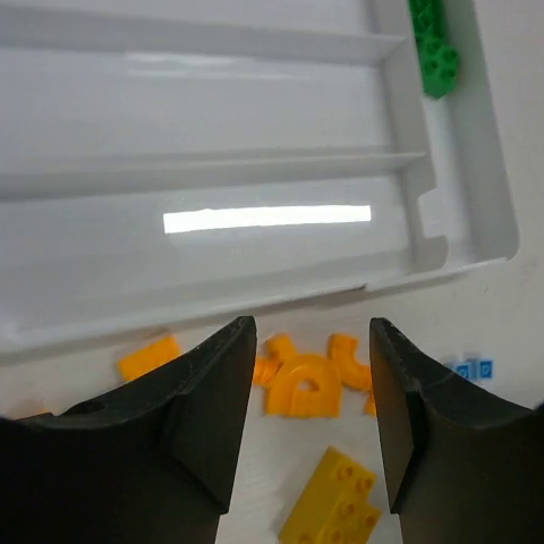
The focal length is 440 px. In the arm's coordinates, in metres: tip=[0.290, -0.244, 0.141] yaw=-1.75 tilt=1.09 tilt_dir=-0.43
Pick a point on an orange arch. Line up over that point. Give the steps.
Orange arch: pixel (299, 388)
Where the gripper would land: (234, 333)
Gap right in the picture: about 0.042 m
Gap up in the picture: about -0.034 m
Picture right, in the arm's axes = (cos(yaw), sin(yaw)) = (cos(-1.75), sin(-1.75)) = (-0.178, -0.984)
Picture up, in the arm's axes = (-sin(yaw), cos(yaw)) = (0.984, -0.178)
Move = gap right * picture right + gap up * picture up = 0.042 * (-0.178, -0.984) + (-0.034) * (0.984, -0.178) = (-0.041, -0.035) m
New position = tip + move = (0.290, -0.244) + (-0.041, -0.035) = (0.249, -0.279) m
Length of the move = sqrt((-0.041)^2 + (-0.035)^2) = 0.054 m
Lined up already (within 0.02 m)? 0.054 >= 0.02, so no
